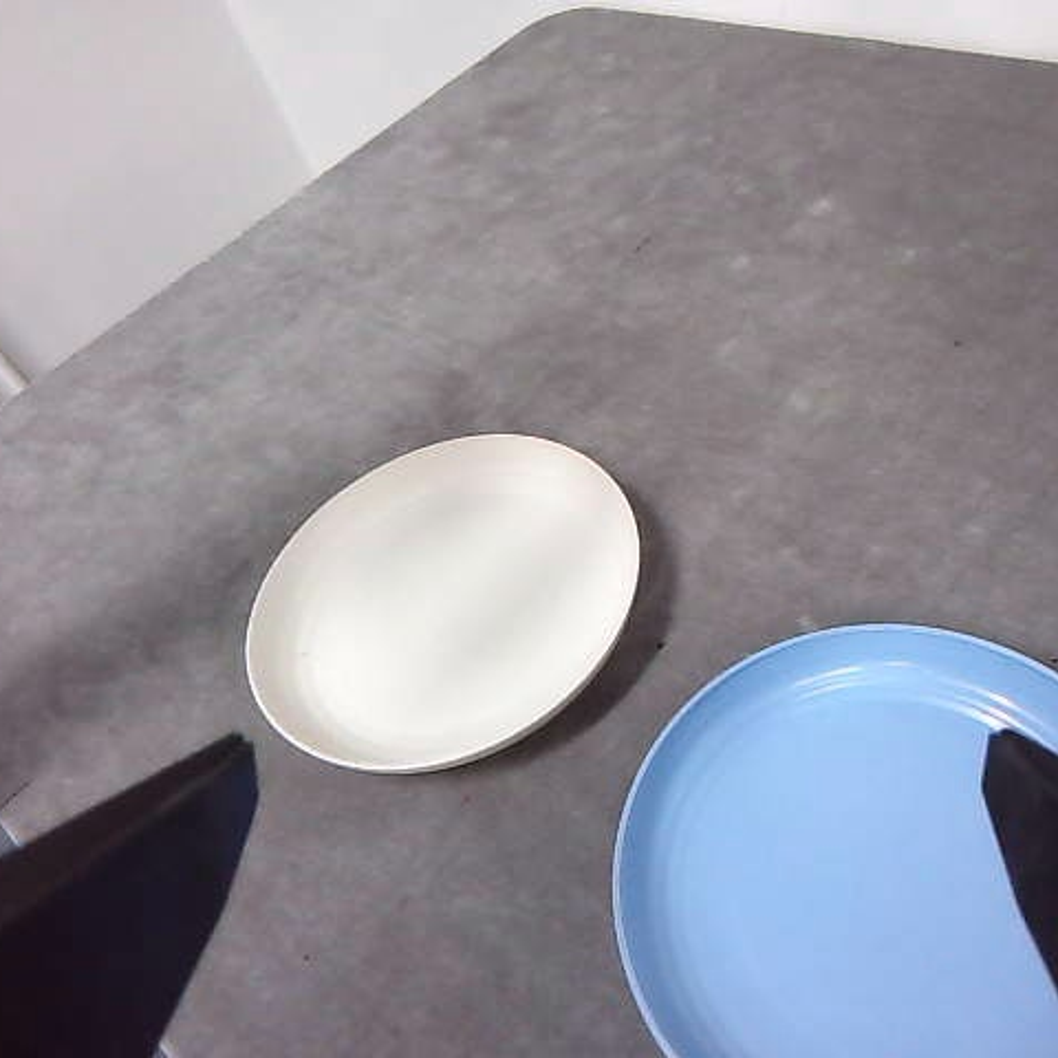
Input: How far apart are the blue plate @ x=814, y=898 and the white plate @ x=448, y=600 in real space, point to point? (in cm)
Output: roughly 22.9 centimeters
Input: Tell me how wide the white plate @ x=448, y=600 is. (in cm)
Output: roughly 19.5 centimeters
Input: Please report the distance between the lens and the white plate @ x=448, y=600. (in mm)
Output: roughly 499 millimeters
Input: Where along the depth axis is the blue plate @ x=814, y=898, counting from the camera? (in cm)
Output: roughly 36.7 centimeters
